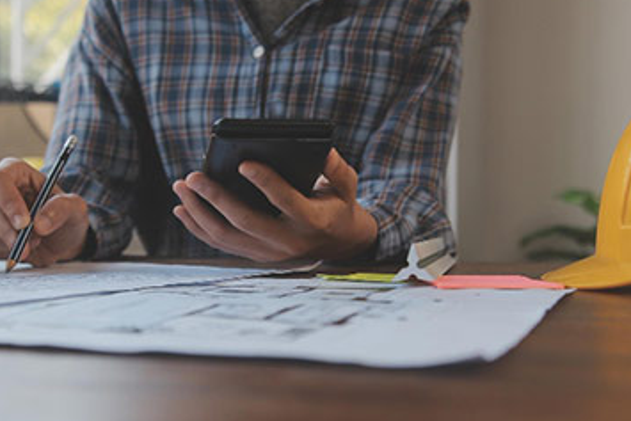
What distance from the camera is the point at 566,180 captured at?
9.50ft

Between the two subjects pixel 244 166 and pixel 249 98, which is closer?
pixel 244 166

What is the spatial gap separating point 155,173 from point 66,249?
0.42m

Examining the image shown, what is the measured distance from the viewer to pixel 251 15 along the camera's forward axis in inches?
52.6

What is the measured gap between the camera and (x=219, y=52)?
4.33 ft

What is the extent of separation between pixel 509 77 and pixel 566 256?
0.64 m

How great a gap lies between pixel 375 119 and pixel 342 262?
1.32 ft

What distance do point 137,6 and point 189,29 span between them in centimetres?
9

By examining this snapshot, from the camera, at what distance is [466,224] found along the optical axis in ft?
8.71

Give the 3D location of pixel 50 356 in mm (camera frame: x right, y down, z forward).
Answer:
(-100, 55, 322)

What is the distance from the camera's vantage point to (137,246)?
2355mm

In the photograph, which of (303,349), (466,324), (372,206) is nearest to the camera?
(303,349)

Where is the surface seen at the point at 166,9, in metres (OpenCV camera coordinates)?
(-0.23, -0.31, 1.33)

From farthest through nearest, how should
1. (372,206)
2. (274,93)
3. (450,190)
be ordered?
(450,190) > (274,93) > (372,206)

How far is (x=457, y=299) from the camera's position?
494 mm

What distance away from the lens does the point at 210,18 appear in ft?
4.36

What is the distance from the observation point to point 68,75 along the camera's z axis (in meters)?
1.36

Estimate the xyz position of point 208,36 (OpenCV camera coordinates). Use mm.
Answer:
(-162, -264, 1323)

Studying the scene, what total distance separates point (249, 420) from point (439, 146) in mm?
1059

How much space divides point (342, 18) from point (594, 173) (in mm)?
1789

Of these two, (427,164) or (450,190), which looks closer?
(427,164)

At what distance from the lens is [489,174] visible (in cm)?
298
